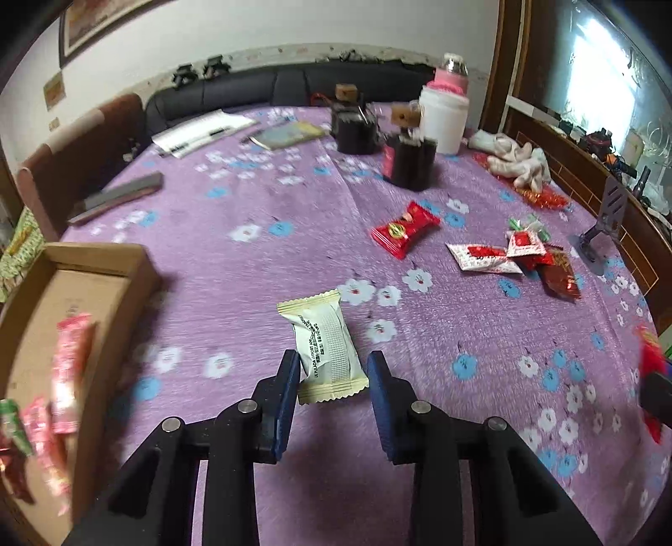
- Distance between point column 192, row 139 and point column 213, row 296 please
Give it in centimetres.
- I get 40.9 centimetres.
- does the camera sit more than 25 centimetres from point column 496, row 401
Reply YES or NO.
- NO
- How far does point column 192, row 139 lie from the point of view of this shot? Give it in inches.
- It's 15.2 inches away.
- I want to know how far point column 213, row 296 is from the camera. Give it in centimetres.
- I'd estimate 17.6 centimetres.
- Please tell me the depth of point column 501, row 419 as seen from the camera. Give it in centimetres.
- It's roughly 6.4 centimetres from the lens.
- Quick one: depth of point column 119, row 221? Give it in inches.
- About 9.1 inches.
